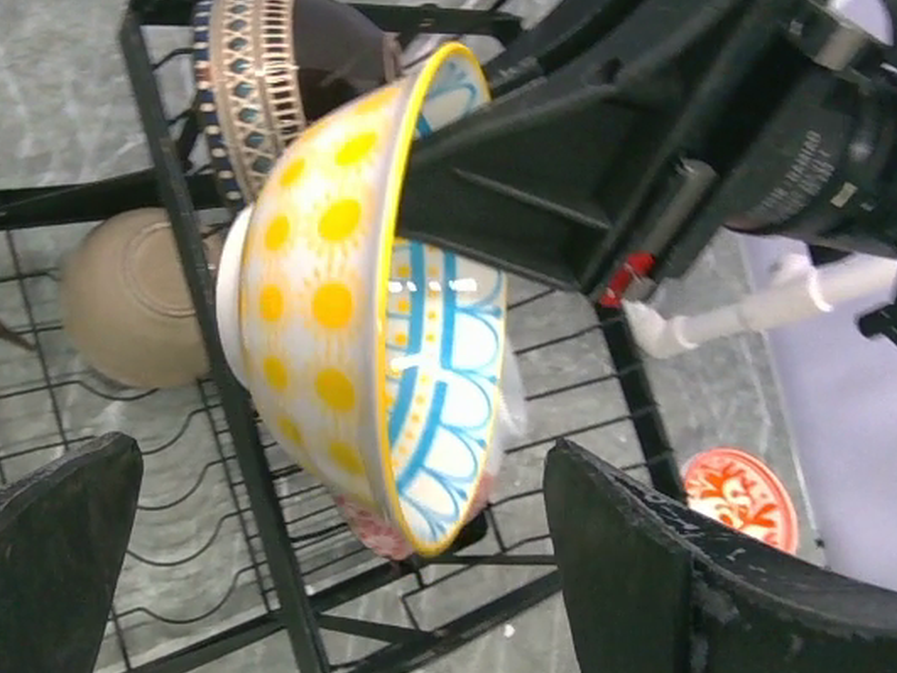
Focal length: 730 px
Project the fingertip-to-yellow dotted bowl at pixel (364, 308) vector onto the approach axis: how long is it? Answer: Approximately 1.1 cm
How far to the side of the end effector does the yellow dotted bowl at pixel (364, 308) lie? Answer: 0.5 cm right
